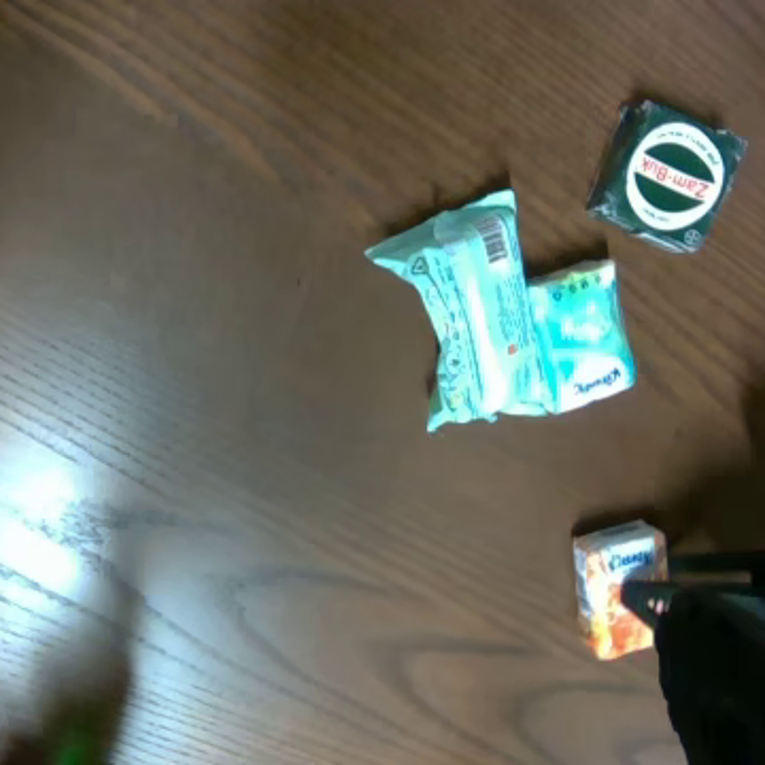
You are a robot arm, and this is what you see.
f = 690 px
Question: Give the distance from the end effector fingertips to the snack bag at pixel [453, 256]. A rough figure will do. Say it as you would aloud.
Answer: Twenty-eight centimetres.

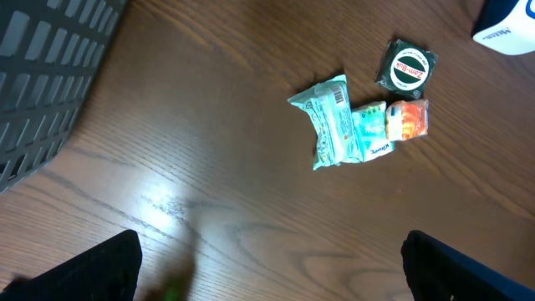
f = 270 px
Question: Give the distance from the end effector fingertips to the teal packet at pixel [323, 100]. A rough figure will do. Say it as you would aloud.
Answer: Twenty-eight centimetres.

